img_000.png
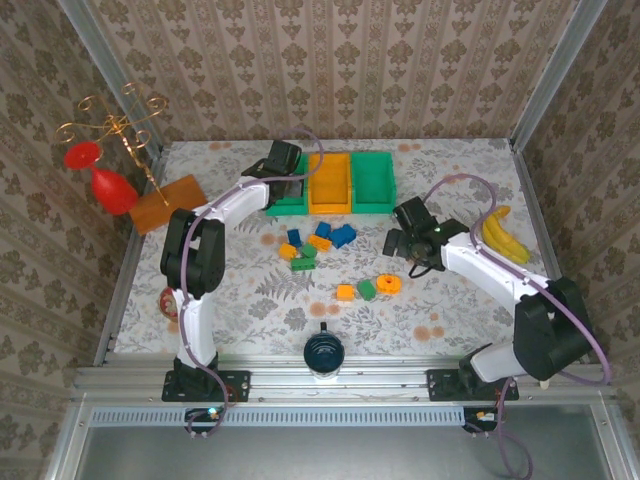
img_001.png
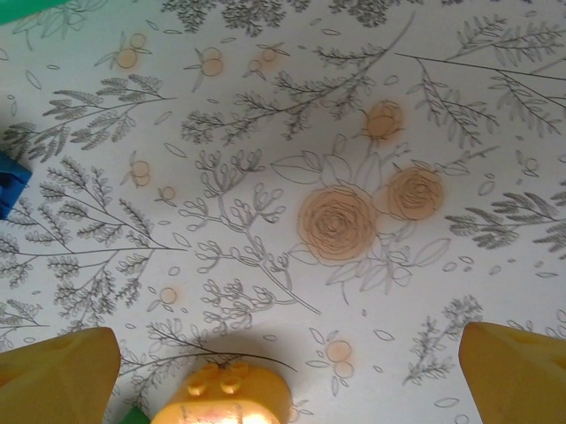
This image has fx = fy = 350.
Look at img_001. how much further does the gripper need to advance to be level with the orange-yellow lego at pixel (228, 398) 3.3 cm
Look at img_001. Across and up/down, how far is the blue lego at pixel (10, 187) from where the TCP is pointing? left 15.2 cm, up 0.4 cm
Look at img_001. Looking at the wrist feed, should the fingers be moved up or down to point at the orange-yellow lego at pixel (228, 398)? down
